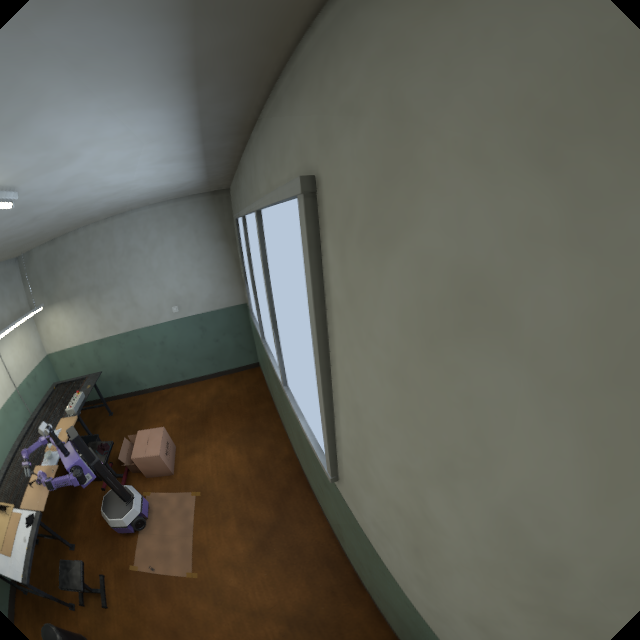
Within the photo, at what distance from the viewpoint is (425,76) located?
0.617ft

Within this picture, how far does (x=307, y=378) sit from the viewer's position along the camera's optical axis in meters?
1.037

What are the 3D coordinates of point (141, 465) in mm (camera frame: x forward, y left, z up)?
(1977, 1869, -1524)

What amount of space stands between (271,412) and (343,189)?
3080 millimetres

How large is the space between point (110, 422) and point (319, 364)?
4.000m

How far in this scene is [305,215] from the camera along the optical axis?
1.858 feet

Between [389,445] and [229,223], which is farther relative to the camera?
[229,223]

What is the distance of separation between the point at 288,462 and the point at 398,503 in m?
2.195

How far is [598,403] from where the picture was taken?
117mm

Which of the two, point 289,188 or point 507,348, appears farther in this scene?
point 289,188

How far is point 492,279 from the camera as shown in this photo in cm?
21.5

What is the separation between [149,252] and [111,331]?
1.331m

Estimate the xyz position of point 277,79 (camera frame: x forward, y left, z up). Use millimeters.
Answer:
(591, 140, 793)

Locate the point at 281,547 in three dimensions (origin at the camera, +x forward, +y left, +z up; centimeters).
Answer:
(151.6, 31.0, -182.9)

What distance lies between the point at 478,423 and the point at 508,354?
0.343ft

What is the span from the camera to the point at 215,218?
309.9 centimetres

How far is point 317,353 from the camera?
71.5cm

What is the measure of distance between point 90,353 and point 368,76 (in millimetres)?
4561

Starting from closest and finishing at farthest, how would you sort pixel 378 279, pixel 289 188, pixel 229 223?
pixel 378 279 → pixel 289 188 → pixel 229 223

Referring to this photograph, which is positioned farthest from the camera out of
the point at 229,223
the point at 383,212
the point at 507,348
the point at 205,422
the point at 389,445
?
the point at 229,223

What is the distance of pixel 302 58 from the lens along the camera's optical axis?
0.412 metres

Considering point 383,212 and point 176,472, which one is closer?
point 383,212

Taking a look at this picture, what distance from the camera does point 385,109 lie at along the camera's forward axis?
0.270m
